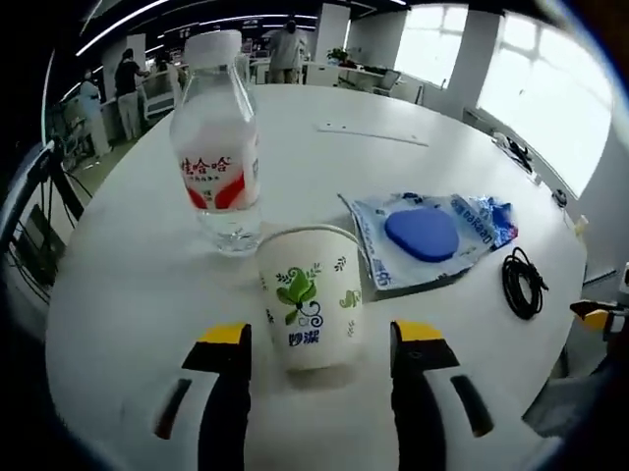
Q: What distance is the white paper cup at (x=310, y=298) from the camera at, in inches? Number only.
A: 4.1
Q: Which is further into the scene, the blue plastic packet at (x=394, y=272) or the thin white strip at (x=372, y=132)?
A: thin white strip
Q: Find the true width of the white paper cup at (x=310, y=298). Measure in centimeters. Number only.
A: 5.8
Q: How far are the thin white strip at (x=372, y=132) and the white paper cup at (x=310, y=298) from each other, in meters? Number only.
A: 0.430
